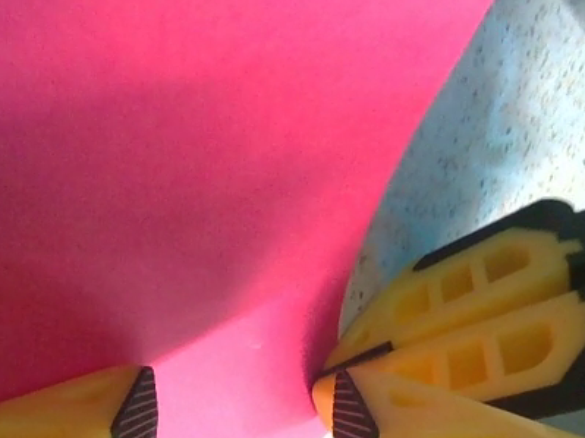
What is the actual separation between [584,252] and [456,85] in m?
0.060

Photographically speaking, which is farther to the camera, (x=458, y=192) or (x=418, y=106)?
(x=458, y=192)

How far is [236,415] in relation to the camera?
12.2cm

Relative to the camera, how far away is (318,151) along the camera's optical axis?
11.5 cm

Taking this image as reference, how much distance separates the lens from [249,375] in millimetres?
121

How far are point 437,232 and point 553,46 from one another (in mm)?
85

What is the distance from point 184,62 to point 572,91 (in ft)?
0.611

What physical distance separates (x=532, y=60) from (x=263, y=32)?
0.423 ft

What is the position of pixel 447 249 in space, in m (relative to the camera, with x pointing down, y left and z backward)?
(0.007, -0.038, -0.146)

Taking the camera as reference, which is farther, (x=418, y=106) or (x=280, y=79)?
(x=418, y=106)

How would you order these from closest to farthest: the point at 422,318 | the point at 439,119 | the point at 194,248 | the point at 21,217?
the point at 21,217 → the point at 194,248 → the point at 422,318 → the point at 439,119

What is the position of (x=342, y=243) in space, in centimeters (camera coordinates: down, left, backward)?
(0.6, -1.1, -13.2)

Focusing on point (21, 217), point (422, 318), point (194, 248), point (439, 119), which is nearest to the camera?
point (21, 217)

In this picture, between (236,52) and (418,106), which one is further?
(418,106)

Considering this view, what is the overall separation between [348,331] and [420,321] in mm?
20

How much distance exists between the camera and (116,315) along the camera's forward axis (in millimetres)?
89

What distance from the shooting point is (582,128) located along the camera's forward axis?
0.239m

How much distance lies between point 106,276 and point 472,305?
7.9cm

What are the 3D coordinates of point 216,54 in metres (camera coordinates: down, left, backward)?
(-0.026, 0.012, -0.088)

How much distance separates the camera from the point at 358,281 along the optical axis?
146 millimetres

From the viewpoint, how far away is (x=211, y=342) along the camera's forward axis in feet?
0.357

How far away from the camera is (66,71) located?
72 millimetres

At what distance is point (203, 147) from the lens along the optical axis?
0.091 m
